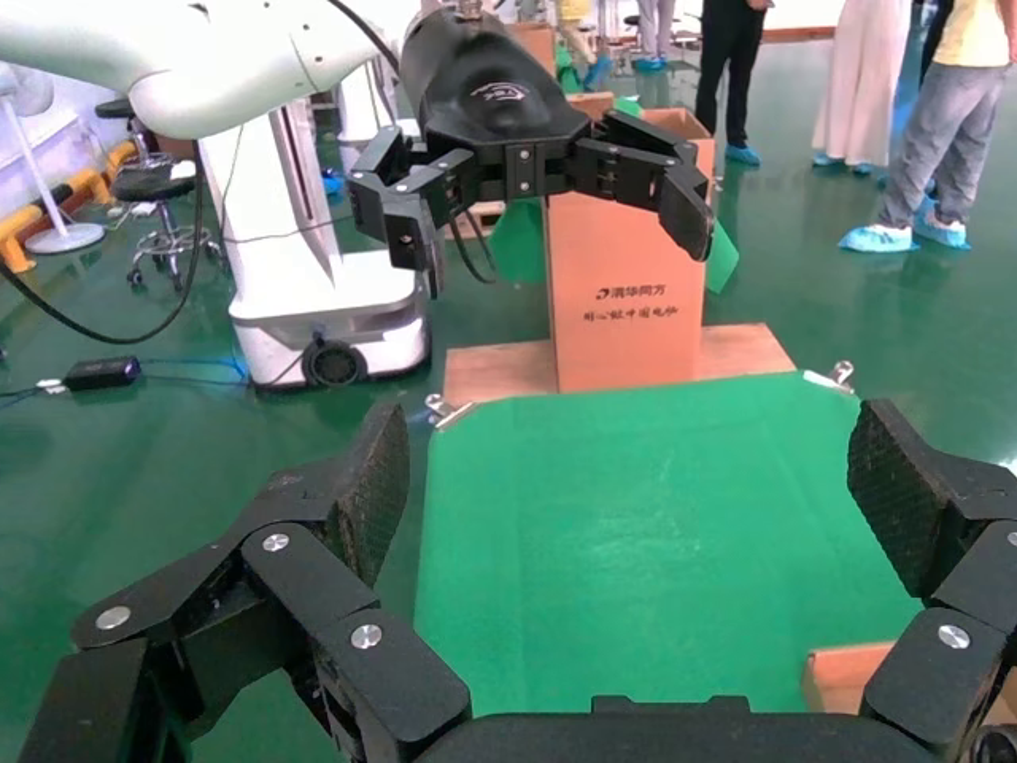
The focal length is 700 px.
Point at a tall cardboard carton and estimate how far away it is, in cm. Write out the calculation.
Position in the image: (628, 286)
Edges: (550, 294), (703, 283)
Apparent size = sqrt((703 - 550)**2 + (294 - 283)**2) = 153 px
True size ~ 40.3 cm
Distance = focal length * true size / apparent size = 700 * 40.3 / 153 = 184.4 cm
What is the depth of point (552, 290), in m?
1.78
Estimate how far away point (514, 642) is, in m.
0.66
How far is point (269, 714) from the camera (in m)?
1.31
